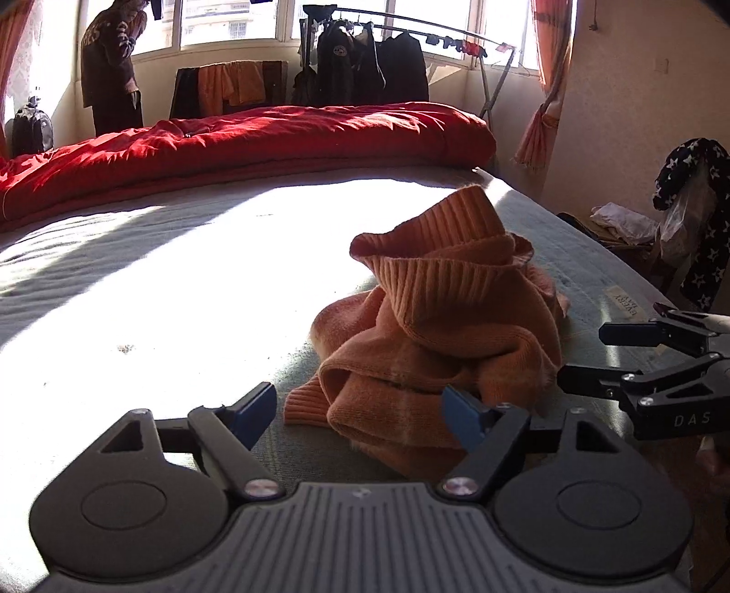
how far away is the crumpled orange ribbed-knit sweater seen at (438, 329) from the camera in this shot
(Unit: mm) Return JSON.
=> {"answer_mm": 199}
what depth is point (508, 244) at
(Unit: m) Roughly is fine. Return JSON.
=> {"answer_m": 0.19}
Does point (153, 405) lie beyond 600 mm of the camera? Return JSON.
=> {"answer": false}
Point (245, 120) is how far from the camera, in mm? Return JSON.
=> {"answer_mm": 907}
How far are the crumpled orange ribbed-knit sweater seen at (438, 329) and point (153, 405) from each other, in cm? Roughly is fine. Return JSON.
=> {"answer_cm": 24}
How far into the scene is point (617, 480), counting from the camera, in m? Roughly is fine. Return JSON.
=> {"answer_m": 0.05}
